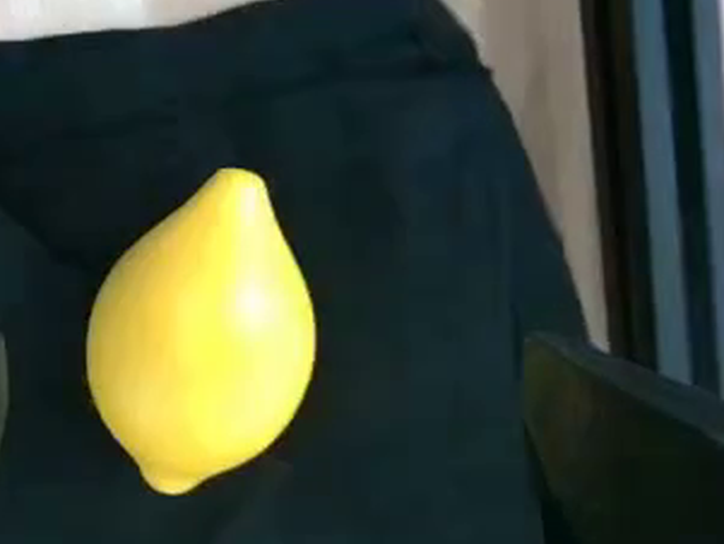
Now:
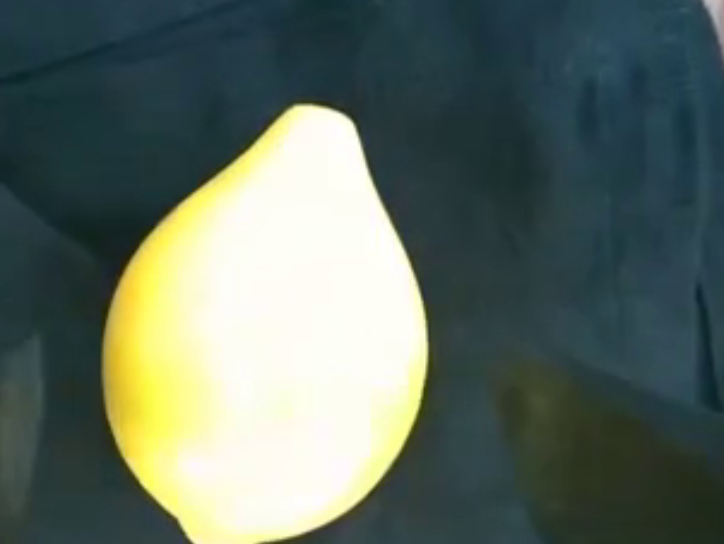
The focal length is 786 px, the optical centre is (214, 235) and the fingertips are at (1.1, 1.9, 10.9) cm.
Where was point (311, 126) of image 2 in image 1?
[233, 182]
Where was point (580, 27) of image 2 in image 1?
[420, 117]
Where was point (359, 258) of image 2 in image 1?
[267, 273]
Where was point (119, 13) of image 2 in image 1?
[101, 101]
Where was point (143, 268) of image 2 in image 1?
[118, 276]
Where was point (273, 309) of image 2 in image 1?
[209, 301]
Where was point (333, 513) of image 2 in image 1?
[248, 455]
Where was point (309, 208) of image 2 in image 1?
[232, 236]
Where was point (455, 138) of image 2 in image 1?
[335, 191]
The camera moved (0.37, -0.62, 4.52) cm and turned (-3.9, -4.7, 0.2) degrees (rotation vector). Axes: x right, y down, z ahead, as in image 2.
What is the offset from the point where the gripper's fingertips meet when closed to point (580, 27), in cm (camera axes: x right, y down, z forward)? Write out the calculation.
Same point in image 1: (420, 117)
Lens distortion: small
Without the rotation = (420, 117) rotated by (3.9, 4.7, -0.2) degrees = (493, 57)
Shift in x = 493 - 580 = -87 px
Pixels from centre = 493 - 214 = 279 px
Depth = (focal length × move right - pixels from centre × move ahead) / shift = (786 × 0.37 - 279 × 4.52) / (-87) = (290.82 - 1261.08) / (-87) = -970.26 / (-87) = 11.2 cm
Right of the camera = (x - centre x) × depth / focal length = (580 - 214) × 11.2 / 786 = 5.2 cm
Down from the camera = (y - centre y) × depth / focal length = (27 - 235) × 11.2 / 786 = -3.0 cm
From the fingertips = (right, down, depth) - fingertips = (5.2, -3.0, 11.2) - (1.1, 1.9, 10.9) = (4.1, -4.9, 0.3) cm
Is that point where the fingertips would close? no
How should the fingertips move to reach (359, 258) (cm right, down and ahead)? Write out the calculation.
Same point in image 1: (267, 273)
Lens distortion: small
Without the rotation = (267, 273) rotated by (3.9, 4.7, -0.2) degrees = (332, 219)
Shift in y = 219 - 258 = -39 px
Pixels from centre = 219 - 235 = -16 px
Depth = (focal length × move down - pixels from centre × move ahead) / shift = (786 × (-0.62) - (-16) × 4.52) / (-39) = (-487.32 - (-72.32)) / (-39) = -415 / (-39) = 10.6 cm
Right of the camera = (x - centre x) × depth / focal length = (359 - 214) × 10.6 / 786 = 2.0 cm
Down from the camera = (y - centre y) × depth / focal length = (258 - 235) × 10.6 / 786 = 0.3 cm
From the fingertips = (right, down, depth) - fingertips = (2.0, 0.3, 10.6) - (1.1, 1.9, 10.9) = (0.9, -1.6, -0.3) cm
Is that point where the fingertips would close? maybe
